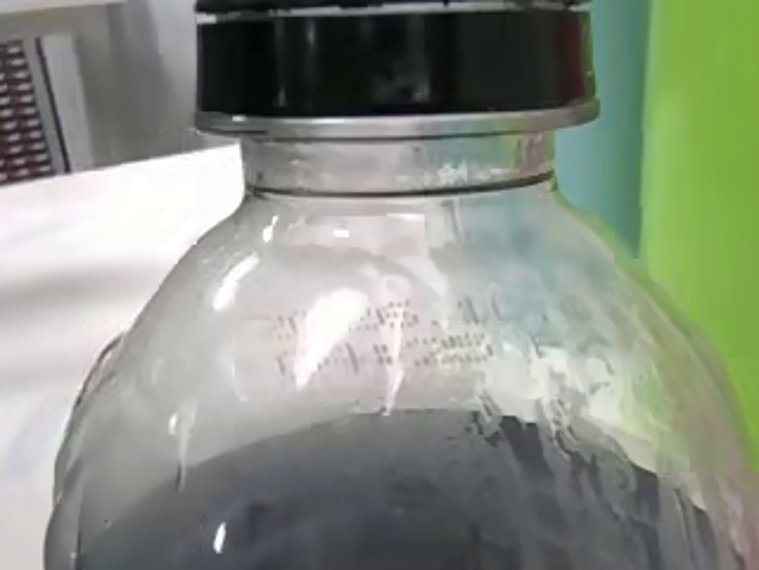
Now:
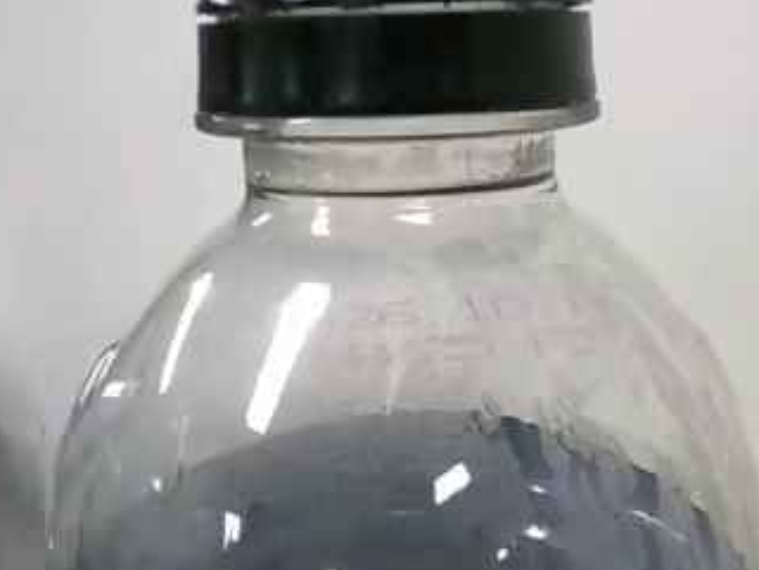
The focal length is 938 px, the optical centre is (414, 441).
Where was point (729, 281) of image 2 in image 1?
out of view
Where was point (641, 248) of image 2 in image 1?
out of view
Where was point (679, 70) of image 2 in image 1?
out of view
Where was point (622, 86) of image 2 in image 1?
out of view
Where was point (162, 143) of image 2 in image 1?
out of view
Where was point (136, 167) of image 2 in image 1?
out of view
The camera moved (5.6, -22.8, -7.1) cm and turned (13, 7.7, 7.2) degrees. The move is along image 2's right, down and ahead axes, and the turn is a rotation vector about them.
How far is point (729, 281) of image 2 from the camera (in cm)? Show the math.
Match in image 1: out of view, so can't triangulate
Depth ≈ 51.7 cm
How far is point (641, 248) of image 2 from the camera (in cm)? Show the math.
Match in image 1: out of view, so can't triangulate
Depth ≈ 55.7 cm
